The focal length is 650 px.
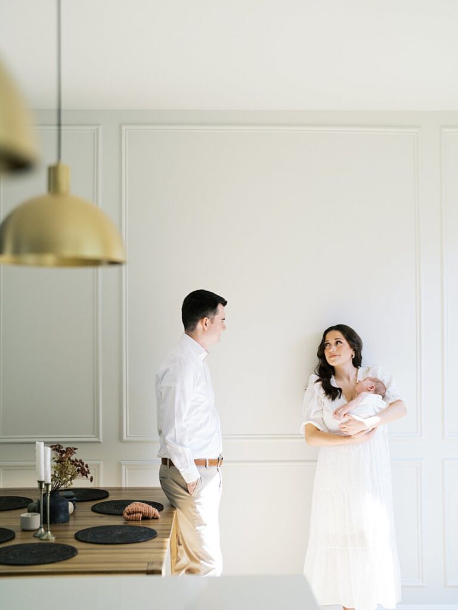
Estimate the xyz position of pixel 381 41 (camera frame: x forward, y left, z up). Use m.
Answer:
(3.13, -0.73, 1.27)

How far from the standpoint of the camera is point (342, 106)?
3977mm

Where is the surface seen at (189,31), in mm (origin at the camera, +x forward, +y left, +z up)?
(3025, 181, 1270)

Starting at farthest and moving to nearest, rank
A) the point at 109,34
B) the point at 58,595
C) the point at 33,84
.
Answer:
the point at 33,84 → the point at 109,34 → the point at 58,595

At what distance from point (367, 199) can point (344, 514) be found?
1.87 metres

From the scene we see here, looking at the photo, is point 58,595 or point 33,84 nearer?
point 58,595

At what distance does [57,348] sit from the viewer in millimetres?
3941

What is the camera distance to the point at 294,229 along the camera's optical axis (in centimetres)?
400

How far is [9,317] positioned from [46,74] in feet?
4.72

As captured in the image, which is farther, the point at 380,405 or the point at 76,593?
the point at 380,405

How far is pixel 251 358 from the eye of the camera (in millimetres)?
3951

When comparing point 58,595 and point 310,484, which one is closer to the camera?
point 58,595

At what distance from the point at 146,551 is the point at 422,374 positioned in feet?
7.58

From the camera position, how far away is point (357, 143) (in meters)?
4.04

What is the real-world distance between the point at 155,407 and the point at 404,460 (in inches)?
60.6

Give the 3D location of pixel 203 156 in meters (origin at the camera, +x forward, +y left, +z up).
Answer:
(4.00, 0.16, 0.91)

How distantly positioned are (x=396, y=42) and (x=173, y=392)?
200cm

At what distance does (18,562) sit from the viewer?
2.10m

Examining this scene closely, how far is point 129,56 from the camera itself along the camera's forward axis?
3.28 m

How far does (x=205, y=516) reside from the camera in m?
3.12

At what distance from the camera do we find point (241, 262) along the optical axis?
398cm

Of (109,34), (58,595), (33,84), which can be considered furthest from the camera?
(33,84)

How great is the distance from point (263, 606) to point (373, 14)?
2542mm
